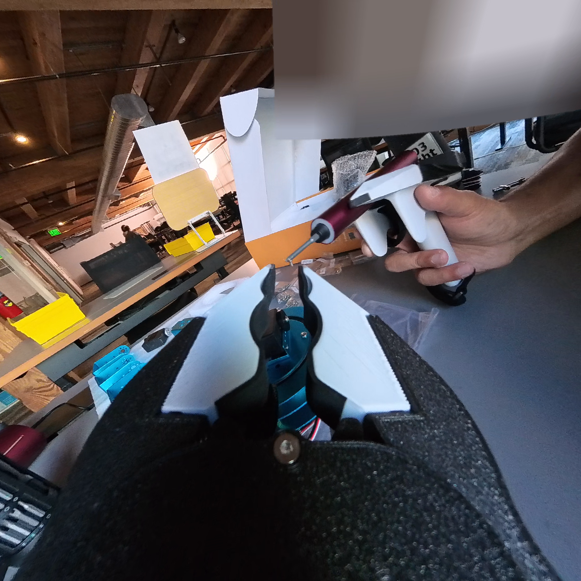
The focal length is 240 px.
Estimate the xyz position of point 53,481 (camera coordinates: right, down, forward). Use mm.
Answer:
(-291, 235, 300)

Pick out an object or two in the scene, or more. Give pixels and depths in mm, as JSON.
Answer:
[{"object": "screwdriver", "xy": [339, 207], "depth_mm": 172}, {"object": "grey table", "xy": [471, 361], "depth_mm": 205}]

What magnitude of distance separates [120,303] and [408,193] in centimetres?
123.3

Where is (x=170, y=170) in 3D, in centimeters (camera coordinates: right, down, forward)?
(-59.2, -59.1, 120.0)

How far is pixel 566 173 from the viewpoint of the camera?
0.770 feet

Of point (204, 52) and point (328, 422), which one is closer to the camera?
point (328, 422)

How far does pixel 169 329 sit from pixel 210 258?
35.06 inches

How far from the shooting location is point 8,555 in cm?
21.7

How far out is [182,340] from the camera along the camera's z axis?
83 millimetres

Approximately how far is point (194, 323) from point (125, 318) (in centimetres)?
133.4

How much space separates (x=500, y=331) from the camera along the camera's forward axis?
216mm

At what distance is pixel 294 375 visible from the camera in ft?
0.571

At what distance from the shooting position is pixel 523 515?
4.99 inches

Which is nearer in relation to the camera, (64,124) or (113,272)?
(113,272)

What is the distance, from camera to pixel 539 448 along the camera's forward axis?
0.474ft

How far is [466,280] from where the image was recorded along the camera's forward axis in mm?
242

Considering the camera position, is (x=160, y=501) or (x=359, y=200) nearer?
(x=160, y=501)

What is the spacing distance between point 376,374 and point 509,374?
183mm
